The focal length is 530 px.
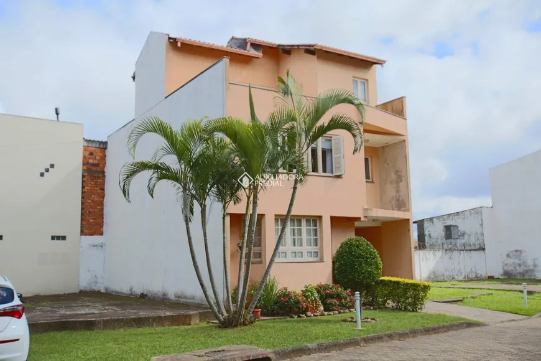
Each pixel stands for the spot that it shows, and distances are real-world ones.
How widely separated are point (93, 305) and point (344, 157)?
899 cm

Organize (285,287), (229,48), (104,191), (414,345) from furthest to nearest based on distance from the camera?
(104,191) > (229,48) > (285,287) > (414,345)

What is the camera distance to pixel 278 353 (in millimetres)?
8844

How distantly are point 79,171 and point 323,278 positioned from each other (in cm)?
1179

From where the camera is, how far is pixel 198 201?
11.7 meters

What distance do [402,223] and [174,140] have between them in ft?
36.7

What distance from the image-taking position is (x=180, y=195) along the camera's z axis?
1588 centimetres

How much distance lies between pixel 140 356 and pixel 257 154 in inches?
183

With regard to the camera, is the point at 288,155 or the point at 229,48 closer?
the point at 288,155

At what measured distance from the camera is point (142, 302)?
1688cm

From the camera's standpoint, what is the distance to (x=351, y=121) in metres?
12.6

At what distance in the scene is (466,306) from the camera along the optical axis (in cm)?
1733

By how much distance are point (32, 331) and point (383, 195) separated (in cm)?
1355

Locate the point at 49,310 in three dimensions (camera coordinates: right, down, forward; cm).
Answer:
(-613, 360, 1469)

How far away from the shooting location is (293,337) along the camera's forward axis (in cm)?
1016

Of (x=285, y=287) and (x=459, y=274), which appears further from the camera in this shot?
(x=459, y=274)

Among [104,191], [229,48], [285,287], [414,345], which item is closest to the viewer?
[414,345]

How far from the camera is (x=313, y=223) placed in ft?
54.2

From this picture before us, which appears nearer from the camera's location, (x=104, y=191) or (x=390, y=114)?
(x=390, y=114)

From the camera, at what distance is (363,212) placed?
1745cm

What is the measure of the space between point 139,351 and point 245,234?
3692mm

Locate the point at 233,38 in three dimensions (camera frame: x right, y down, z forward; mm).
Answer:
(-1409, -5412, 20172)

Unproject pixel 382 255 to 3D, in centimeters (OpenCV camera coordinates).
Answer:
(438, 293, 2069)
